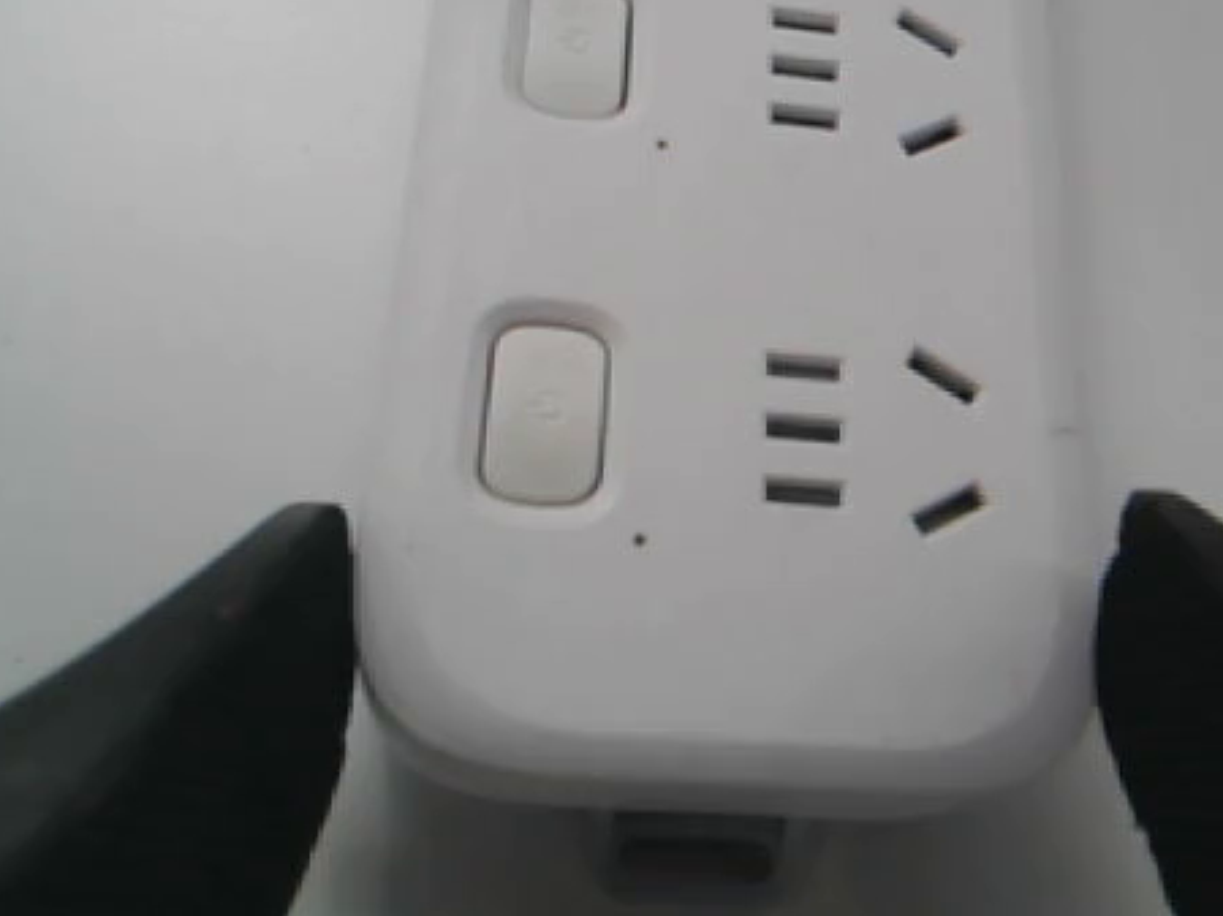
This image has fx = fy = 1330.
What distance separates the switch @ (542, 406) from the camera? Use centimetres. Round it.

12 centimetres

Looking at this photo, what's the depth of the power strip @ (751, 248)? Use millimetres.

126 millimetres

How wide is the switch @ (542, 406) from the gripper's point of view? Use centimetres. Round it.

1 centimetre

